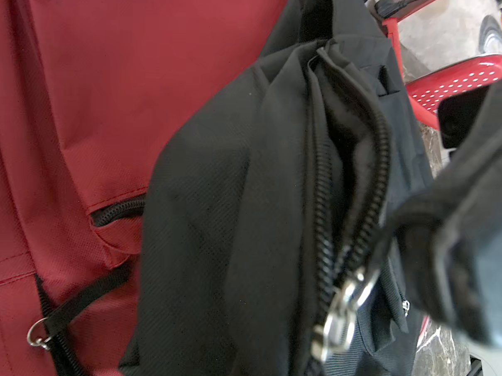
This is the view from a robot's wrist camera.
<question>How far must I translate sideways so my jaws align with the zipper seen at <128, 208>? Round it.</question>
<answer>Left 9 centimetres.</answer>
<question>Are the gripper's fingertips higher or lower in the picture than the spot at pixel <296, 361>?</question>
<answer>Higher.</answer>
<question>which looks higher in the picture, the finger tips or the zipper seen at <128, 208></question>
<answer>The zipper seen at <128, 208>.</answer>
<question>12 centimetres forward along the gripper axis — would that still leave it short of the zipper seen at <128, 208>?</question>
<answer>No.</answer>
